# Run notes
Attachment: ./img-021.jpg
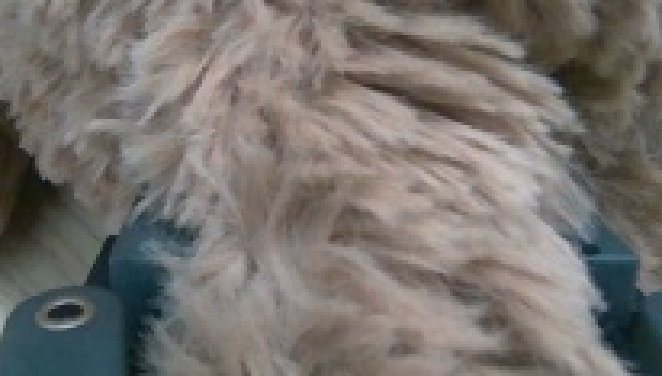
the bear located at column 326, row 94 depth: 7.1cm
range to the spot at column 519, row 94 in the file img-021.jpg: 7.5cm
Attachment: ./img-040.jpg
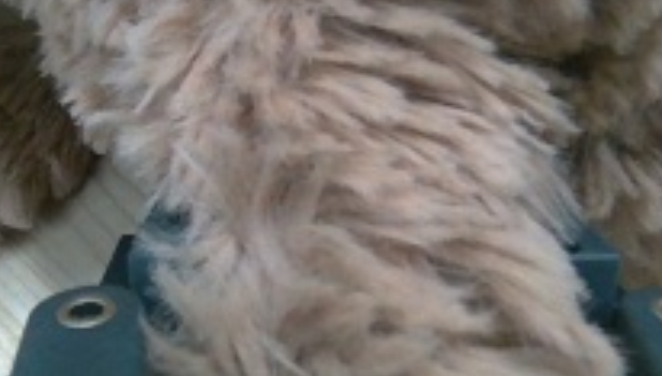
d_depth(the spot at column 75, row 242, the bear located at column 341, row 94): 6.3cm
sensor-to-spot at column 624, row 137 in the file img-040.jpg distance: 9.2cm
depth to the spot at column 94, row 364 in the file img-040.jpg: 6.5cm
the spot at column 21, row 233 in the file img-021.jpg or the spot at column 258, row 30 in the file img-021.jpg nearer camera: The spot at column 258, row 30 in the file img-021.jpg
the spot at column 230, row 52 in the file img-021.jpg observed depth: 7.2cm
